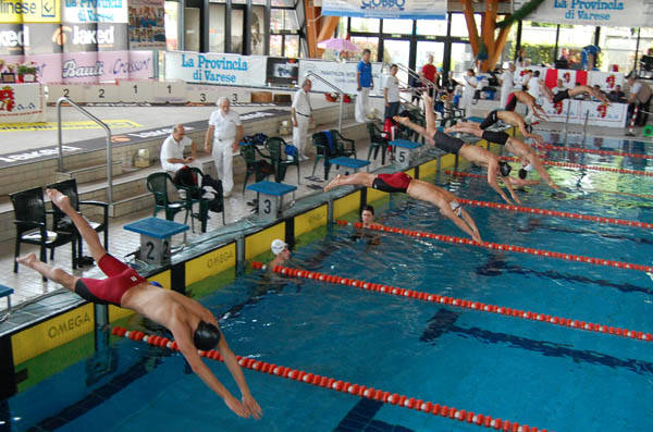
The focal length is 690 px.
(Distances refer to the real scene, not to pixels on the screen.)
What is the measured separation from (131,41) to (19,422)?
13624 millimetres

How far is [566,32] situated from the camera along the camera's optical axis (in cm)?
2414

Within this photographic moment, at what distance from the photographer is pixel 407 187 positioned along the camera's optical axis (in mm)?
7629

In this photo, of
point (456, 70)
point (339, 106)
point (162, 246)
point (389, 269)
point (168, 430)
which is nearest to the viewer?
point (168, 430)

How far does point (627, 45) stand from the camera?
23.4m

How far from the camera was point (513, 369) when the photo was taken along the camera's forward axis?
5734 mm

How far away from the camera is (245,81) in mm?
17703

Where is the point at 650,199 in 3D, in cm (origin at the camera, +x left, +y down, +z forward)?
(-551, -28, 1173)

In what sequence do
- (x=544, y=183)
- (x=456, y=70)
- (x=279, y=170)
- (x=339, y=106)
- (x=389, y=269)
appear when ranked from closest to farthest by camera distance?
(x=389, y=269)
(x=279, y=170)
(x=544, y=183)
(x=339, y=106)
(x=456, y=70)

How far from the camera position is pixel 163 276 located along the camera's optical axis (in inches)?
252

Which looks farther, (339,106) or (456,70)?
(456,70)

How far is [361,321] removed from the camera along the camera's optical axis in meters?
6.46

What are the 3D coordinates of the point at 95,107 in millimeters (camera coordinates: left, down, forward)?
(4537, -2135, 13523)

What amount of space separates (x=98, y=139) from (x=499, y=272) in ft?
19.6

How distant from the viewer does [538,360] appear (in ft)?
19.4

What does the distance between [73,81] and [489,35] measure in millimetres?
13412

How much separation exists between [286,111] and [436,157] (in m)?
3.28

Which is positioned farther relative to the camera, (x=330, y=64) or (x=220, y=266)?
(x=330, y=64)

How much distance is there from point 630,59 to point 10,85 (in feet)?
66.5

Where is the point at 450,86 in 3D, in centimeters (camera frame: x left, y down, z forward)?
(-371, -389, 2072)

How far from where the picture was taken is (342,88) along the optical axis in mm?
16406

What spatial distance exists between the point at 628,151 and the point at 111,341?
14.1 metres

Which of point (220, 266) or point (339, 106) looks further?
point (339, 106)
